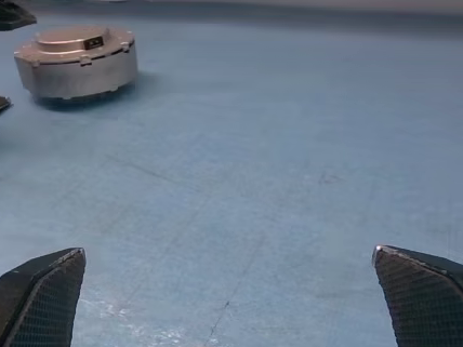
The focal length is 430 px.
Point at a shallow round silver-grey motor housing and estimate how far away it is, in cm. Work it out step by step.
Position in the image: (70, 63)
Edge pixels: (18, 70), (135, 54)
Size in the image = √((135 − 18)² + (70 − 54)²) = 118 px
True size ≈ 10.3 cm
Distance = focal length × true size ÷ size in the image = 430 × 10.3 ÷ 118 = 37.5 cm
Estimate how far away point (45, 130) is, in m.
0.357
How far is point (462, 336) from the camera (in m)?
0.071
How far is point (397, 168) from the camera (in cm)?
27.0
